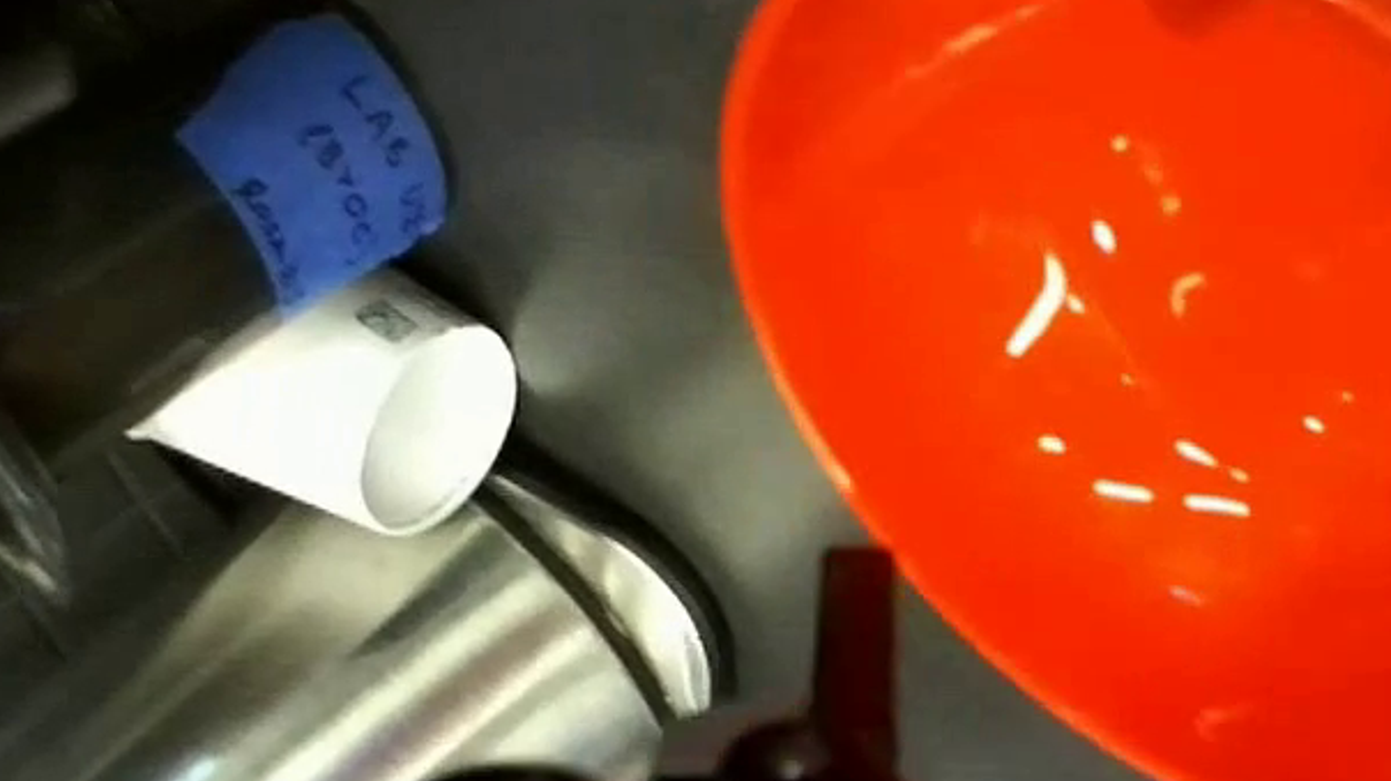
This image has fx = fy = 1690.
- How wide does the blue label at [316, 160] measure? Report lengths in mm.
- Roughly 47 mm.
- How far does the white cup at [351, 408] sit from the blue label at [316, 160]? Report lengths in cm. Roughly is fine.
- Roughly 7 cm.
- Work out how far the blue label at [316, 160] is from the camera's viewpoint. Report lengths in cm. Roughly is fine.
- Roughly 35 cm.
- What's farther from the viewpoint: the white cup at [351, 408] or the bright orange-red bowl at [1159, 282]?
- The white cup.
